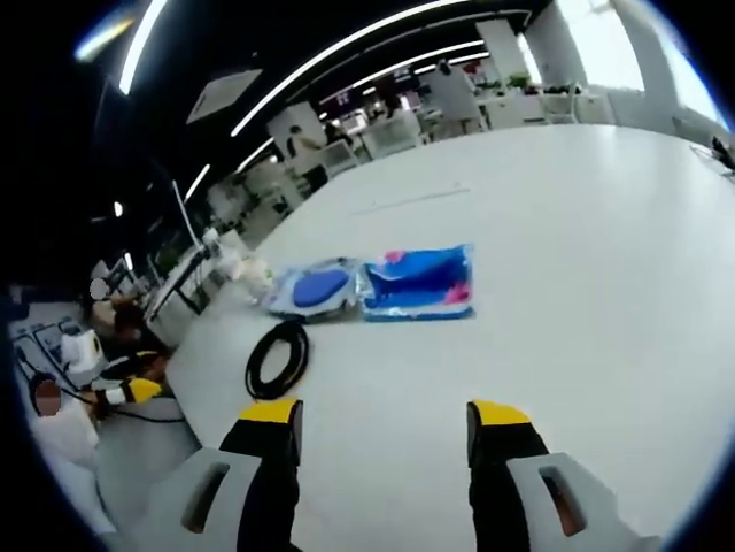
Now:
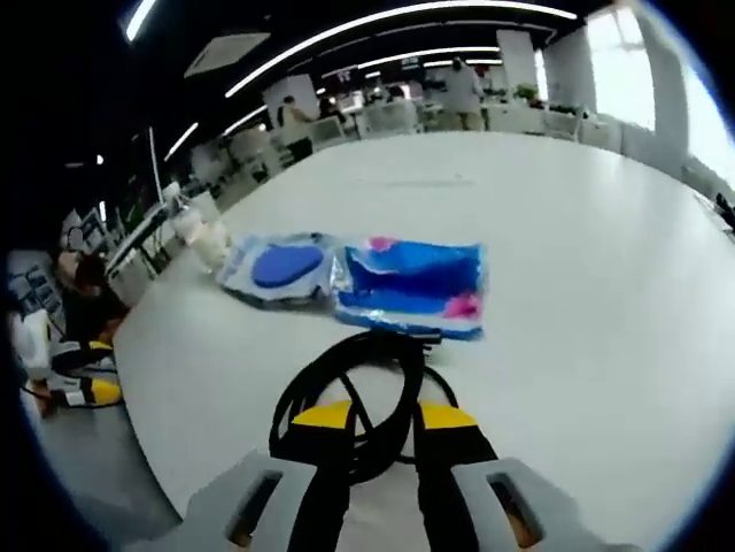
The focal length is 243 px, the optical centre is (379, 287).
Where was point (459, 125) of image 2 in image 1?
[460, 129]
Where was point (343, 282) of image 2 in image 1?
[367, 291]
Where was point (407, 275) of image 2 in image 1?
[412, 277]
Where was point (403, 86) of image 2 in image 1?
[401, 97]
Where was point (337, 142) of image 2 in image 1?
[349, 164]
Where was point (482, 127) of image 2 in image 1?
[484, 124]
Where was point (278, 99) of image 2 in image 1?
[284, 130]
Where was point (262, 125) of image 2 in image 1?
[273, 157]
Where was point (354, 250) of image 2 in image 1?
[372, 265]
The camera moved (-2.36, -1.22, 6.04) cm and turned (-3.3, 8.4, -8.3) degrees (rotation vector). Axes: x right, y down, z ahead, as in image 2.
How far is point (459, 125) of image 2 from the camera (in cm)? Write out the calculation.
In image 1: (460, 129)
Lens distortion: too large to triangulate
Depth by eye ≈ 217.9 cm
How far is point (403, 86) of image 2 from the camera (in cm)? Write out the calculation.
In image 1: (401, 97)
Lens distortion: too large to triangulate
Depth by eye ≈ 225.7 cm
